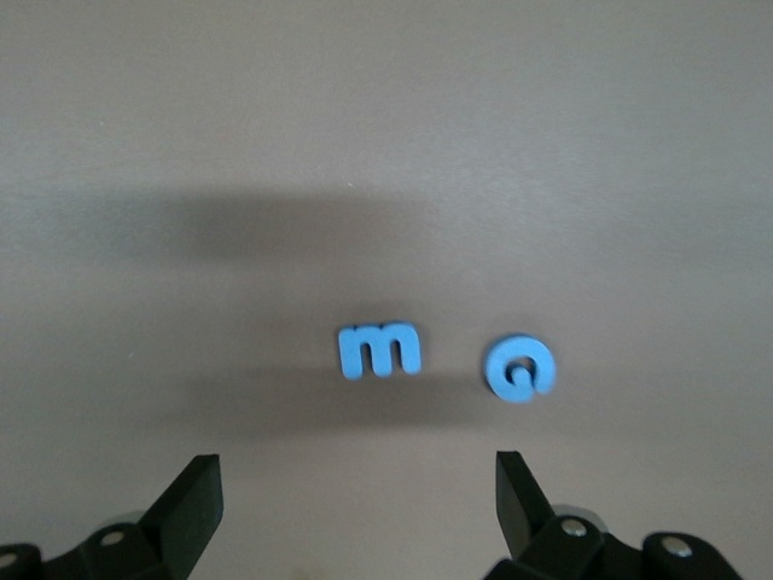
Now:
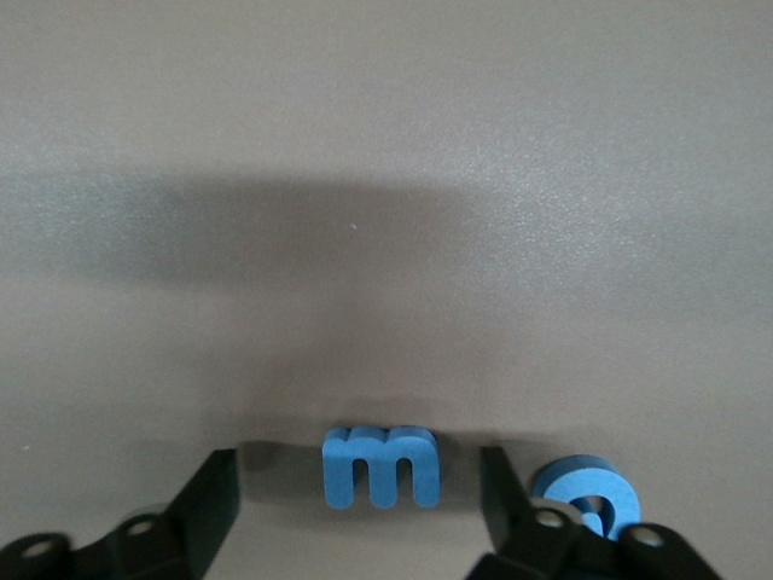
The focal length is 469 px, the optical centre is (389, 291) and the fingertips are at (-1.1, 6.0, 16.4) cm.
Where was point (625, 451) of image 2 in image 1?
[544, 326]
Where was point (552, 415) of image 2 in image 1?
[494, 307]
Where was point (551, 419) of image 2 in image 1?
[493, 310]
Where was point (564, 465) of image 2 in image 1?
[502, 338]
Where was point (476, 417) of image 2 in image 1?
[441, 310]
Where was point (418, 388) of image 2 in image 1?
[400, 294]
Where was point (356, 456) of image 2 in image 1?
[362, 341]
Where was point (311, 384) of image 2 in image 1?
[327, 296]
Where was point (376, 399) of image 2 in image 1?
[373, 302]
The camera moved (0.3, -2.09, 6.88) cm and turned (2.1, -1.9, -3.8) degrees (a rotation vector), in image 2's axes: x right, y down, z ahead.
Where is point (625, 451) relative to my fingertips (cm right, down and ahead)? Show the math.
Match in image 1: (544, 326)
Lens distortion: small
Without the rotation = (544, 326) rotated by (-2.1, 1.9, 3.8) degrees = (559, 355)
Parallax in y = 355 − 451 = -96 px
Pixels from centre = 355 − 291 = 64 px
Depth = (focal length × move down − pixels from centre × move ahead) ÷ parallax = (469 × (-2.09) − 64 × 6.88) ÷ (-96) = (-980.21 − 440.32) ÷ (-96) = -1420.53 ÷ (-96) = 14.8 cm
Right of the camera = (x − centre x) × depth ÷ focal length = (625 − 389) × 14.8 ÷ 469 = 7.4 cm
Down from the camera = (y − centre y) × depth ÷ focal length = (451 − 291) × 14.8 ÷ 469 = 5.0 cm
Offset = (right, down, depth) − fingertips = (7.4, 5.0, 14.8) − (-1.1, 6.0, 16.4) = (8.5, -1.0, -1.6) cm
If I closed now, would that point be between the fingertips? no
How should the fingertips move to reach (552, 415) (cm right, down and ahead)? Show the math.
Match in image 1: (494, 307)
Lens distortion: small
Without the rotation = (494, 307) rotated by (-2.1, 1.9, 3.8) degrees = (509, 332)
Parallax in y = 332 − 415 = -83 px
Pixels from centre = 332 − 291 = 41 px
Depth = (focal length × move down − pixels from centre × move ahead) ÷ parallax = (469 × (-2.09) − 41 × 6.88) ÷ (-83) = (-980.21 − 282.08) ÷ (-83) = -1262.29 ÷ (-83) = 15.2 cm
Right of the camera = (x − centre x) × depth ÷ focal length = (552 − 389) × 15.2 ÷ 469 = 5.3 cm
Down from the camera = (y − centre y) × depth ÷ focal length = (415 − 291) × 15.2 ÷ 469 = 4.0 cm
Offset = (right, down, depth) − fingertips = (5.3, 4.0, 15.2) − (-1.1, 6.0, 16.4) = (6.4, -2.0, -1.2) cm
If I closed now, would that point be between the fingertips? no
